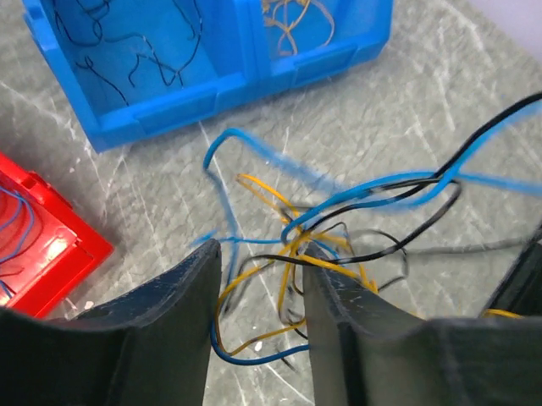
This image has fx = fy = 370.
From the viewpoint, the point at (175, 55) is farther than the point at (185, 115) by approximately 6 cm.
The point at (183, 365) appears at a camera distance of 9 cm.
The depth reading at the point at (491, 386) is 3 cm.
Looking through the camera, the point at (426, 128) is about 41 cm away.
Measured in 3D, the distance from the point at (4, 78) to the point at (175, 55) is 16 cm.
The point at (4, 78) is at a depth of 35 cm.
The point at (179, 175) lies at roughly 34 cm from the camera.
